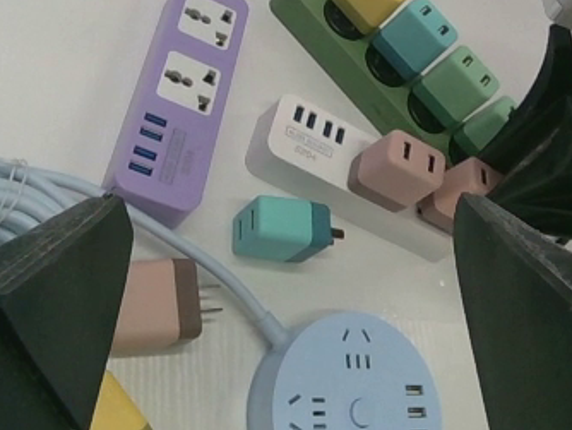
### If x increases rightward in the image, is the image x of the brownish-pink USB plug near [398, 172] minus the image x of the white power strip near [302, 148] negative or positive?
Positive.

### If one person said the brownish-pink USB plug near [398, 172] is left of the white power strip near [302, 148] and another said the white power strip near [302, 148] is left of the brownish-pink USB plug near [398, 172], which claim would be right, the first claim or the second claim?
The second claim.

